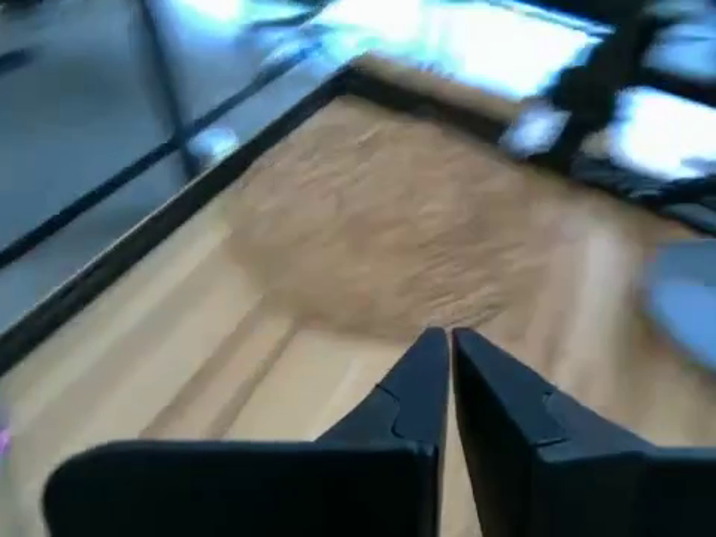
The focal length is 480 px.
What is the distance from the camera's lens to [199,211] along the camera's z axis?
599 millimetres

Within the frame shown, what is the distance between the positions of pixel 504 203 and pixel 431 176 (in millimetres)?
105

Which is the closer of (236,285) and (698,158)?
(236,285)

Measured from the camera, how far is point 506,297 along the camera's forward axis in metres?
0.527

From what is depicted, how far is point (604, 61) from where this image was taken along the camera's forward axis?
564 millimetres

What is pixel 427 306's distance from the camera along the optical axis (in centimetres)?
51.5

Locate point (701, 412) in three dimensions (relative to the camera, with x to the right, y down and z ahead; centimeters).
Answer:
(34.2, 14.3, 44.9)

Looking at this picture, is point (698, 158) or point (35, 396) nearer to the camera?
point (35, 396)

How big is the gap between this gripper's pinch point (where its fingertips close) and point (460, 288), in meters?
0.434

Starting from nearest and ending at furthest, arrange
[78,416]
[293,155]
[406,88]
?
[78,416] → [293,155] → [406,88]

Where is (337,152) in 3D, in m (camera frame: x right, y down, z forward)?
(-0.027, -0.161, 0.680)

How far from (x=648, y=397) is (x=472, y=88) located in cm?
57.2

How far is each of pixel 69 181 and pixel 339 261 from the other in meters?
1.860

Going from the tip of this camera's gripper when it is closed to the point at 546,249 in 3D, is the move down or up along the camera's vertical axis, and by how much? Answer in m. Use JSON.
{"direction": "up", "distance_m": 0.043}

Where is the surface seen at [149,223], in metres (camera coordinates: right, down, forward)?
(-0.233, -0.051, 0.564)

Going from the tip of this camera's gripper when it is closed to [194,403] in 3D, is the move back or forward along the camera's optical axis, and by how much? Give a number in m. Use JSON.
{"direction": "forward", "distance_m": 0.336}

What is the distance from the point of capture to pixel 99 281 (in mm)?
512

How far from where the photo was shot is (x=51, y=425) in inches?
16.83

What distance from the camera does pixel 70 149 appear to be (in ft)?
6.952

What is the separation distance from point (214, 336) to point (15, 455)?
0.585ft

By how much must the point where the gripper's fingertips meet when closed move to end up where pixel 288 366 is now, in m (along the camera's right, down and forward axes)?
(-0.085, 0.074, 0.362)

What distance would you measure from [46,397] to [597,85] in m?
0.668

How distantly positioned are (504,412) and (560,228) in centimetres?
59.7

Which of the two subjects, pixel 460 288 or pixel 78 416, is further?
pixel 460 288

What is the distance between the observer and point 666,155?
0.712m

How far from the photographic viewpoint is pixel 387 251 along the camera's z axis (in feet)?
1.851

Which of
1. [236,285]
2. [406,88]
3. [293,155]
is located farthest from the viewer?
[406,88]
